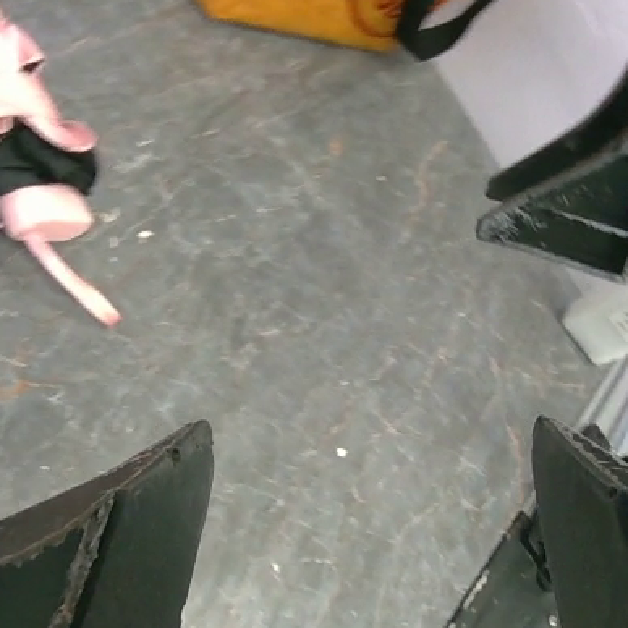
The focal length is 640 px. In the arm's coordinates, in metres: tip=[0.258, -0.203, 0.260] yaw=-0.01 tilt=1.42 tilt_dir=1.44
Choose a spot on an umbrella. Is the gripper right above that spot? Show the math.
Umbrella: at (7, 169)
Spot straight below the gripper: (76, 578)
Error right in the picture ≈ -0.091 m
Error up in the picture ≈ 0.186 m
Picture right, in the arm's axes = (cos(yaw), sin(yaw)) = (cos(-0.01), sin(-0.01)) = (1.000, -0.010)
Picture up, in the arm's axes = (-sin(yaw), cos(yaw)) = (0.010, 1.000)
Move = error right * picture right + error up * picture up = -0.091 * (1.000, -0.010) + 0.186 * (0.010, 1.000) = (-0.089, 0.187) m
New position = tip + move = (0.258, -0.203) + (-0.089, 0.187) = (0.169, -0.016) m
Length of the move = sqrt((-0.089)^2 + 0.187^2) = 0.207 m
Lined up (within 0.02 m)? 0.207 >= 0.02, so no
